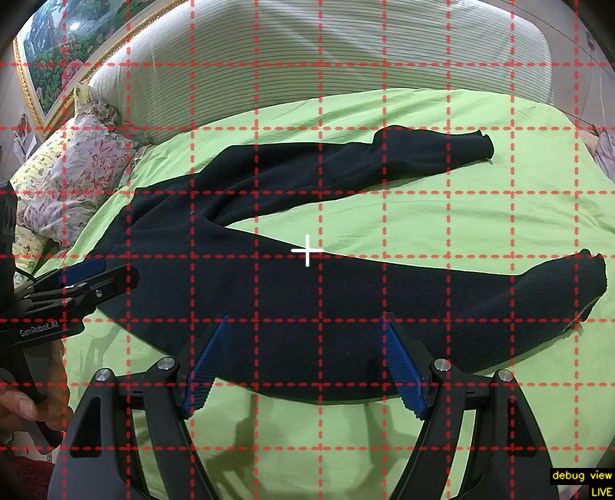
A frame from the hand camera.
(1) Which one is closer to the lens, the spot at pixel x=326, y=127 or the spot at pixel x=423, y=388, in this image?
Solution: the spot at pixel x=423, y=388
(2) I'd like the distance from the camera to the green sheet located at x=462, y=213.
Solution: 19.5 centimeters
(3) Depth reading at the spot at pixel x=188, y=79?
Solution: 44.9 centimeters
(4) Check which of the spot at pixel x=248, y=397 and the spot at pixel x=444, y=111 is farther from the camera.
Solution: the spot at pixel x=444, y=111
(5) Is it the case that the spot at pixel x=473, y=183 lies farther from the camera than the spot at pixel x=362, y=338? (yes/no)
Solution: yes
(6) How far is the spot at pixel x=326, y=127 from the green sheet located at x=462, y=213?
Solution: 26.6 centimeters
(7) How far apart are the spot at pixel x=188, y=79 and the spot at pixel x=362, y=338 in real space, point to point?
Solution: 67.4 centimeters
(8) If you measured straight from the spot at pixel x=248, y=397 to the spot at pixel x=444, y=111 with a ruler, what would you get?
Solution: 50.7 centimeters
